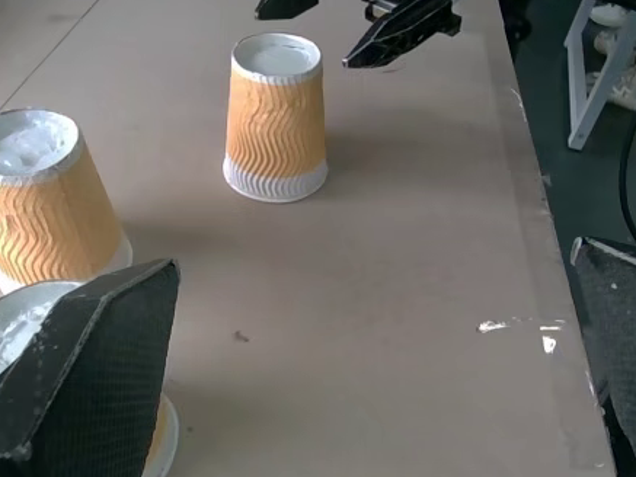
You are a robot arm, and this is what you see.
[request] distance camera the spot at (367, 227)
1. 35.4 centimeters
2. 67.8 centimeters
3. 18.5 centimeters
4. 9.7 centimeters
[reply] 1.
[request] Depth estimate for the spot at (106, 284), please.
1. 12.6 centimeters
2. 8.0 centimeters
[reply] 2.
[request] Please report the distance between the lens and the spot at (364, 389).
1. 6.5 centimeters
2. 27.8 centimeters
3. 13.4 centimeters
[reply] 2.
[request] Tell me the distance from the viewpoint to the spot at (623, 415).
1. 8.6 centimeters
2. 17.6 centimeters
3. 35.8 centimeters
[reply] 1.
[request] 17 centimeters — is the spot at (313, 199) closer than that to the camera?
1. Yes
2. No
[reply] 2.
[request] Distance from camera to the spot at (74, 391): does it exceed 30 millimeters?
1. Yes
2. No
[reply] 1.
